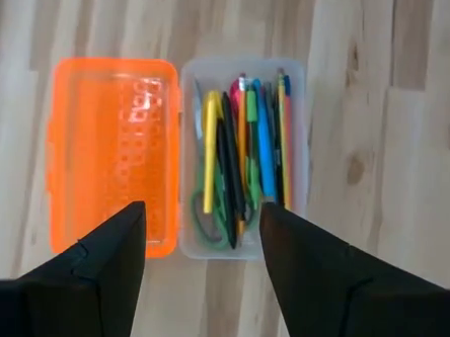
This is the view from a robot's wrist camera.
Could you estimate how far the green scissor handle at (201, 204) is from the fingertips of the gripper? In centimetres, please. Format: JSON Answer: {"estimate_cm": 25.9}
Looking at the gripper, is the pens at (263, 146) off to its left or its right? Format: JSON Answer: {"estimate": "right"}
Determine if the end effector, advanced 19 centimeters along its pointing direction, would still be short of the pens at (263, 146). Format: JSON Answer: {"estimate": true}
